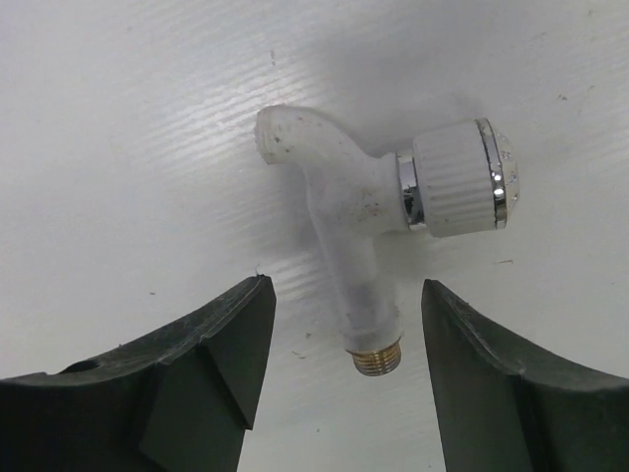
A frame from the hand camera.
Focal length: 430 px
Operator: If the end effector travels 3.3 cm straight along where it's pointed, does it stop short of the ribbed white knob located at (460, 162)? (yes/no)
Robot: no
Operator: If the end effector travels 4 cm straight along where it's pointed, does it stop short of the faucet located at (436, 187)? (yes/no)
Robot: no
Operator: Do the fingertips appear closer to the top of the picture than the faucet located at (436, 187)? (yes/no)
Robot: no
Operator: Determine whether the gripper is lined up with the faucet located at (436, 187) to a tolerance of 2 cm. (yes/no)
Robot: no
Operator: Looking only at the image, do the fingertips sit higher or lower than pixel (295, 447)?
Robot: higher
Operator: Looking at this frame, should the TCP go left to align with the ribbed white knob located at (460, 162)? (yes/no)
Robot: no
